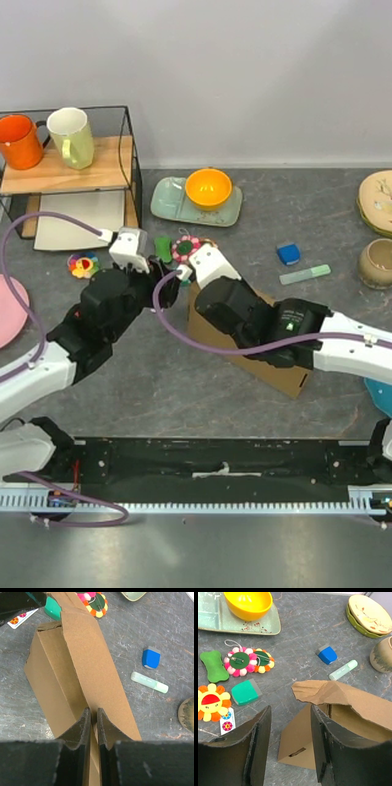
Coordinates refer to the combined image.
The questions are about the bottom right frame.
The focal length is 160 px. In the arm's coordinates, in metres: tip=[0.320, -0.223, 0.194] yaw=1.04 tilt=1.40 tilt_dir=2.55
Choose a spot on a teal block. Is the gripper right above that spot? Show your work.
Teal block: at (245, 693)
Where the gripper would land: (259, 744)
Gap right in the picture ≈ -0.041 m
Gap up in the picture ≈ 0.090 m
Picture right, in the arm's axes = (cos(yaw), sin(yaw)) = (cos(1.04), sin(1.04)) = (0.506, 0.862)
Picture up, in the arm's axes = (-sin(yaw), cos(yaw)) = (-0.862, 0.506)
Move = gap right × picture right + gap up × picture up = -0.041 × (0.506, 0.862) + 0.090 × (-0.862, 0.506) = (-0.098, 0.010) m
Target = tip + move = (0.320, -0.223) + (-0.098, 0.010) = (0.222, -0.213) m
Distance to move = √((-0.098)² + 0.010²) = 0.099 m
Lined up (within 0.02 m)? 0.099 ≥ 0.02, so no
